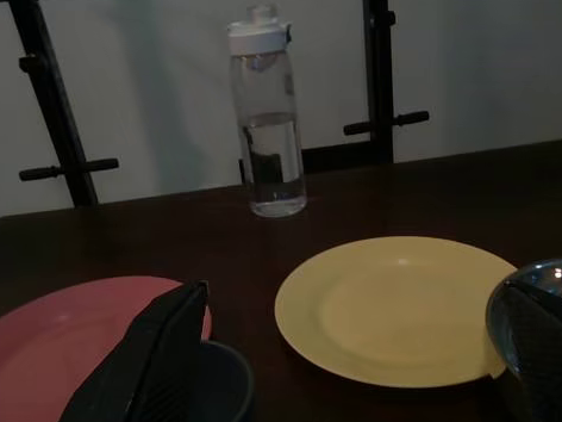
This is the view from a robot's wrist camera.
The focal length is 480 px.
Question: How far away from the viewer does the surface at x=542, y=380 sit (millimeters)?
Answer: 85 millimeters

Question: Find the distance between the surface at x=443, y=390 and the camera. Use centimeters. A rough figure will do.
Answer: 30 centimeters

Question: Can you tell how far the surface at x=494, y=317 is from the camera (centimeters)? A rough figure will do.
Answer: 26 centimeters

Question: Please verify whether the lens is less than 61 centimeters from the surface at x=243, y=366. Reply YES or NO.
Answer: YES

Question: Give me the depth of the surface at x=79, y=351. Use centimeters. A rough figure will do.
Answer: 39 centimeters

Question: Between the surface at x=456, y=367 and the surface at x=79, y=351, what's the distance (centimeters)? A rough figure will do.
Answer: 29 centimeters

